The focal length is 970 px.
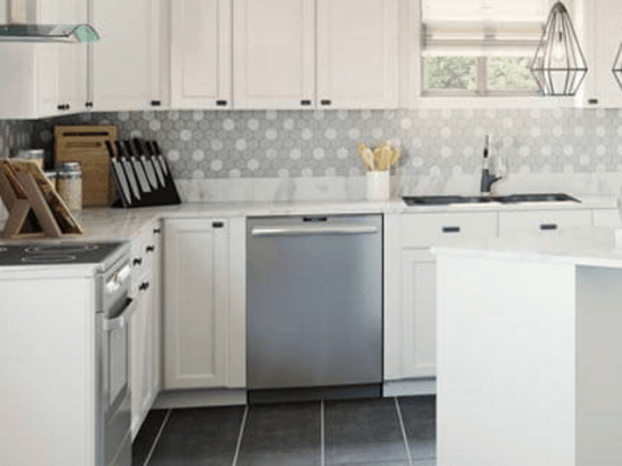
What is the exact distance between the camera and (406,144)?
5632mm

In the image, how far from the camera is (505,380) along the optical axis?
11.8 feet

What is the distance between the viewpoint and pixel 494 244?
12.3 feet

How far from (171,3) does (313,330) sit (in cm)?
186

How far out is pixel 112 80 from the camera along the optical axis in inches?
200

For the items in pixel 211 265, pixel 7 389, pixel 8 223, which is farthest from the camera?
pixel 211 265

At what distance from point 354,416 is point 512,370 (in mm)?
1442

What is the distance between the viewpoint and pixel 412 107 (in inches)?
217

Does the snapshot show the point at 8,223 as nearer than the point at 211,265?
Yes

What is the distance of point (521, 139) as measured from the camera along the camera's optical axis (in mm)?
5688

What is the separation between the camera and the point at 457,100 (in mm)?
5597

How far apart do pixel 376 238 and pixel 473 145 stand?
1.05 metres

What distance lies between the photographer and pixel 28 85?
3.75 m

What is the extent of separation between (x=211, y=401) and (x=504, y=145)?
224 centimetres

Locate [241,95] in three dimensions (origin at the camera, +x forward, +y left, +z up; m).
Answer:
(5.21, 0.37, 0.73)

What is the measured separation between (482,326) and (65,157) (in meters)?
2.65

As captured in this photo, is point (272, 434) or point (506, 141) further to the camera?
point (506, 141)

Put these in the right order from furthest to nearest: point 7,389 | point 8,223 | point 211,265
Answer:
point 211,265 → point 8,223 → point 7,389

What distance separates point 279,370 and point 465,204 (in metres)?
1.32

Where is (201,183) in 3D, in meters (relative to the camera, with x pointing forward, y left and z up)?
(5.52, 0.61, 0.28)

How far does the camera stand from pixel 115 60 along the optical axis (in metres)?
5.07

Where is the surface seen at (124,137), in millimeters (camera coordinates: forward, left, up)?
(5461, 1036, 529)

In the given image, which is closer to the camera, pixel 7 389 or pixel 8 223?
pixel 7 389
